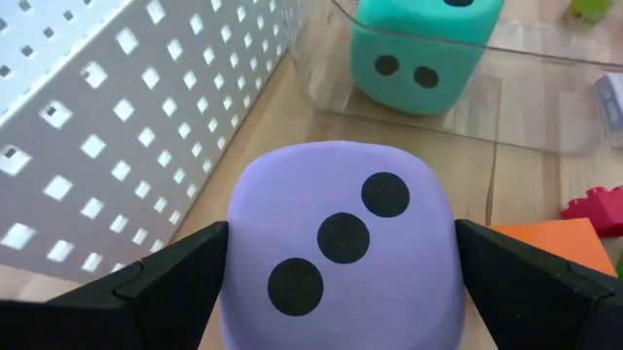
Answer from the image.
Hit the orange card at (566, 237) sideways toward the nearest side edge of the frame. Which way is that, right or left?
right

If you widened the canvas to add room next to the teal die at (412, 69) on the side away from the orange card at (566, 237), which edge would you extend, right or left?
left

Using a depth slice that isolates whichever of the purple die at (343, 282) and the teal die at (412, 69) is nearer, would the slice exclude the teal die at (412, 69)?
yes

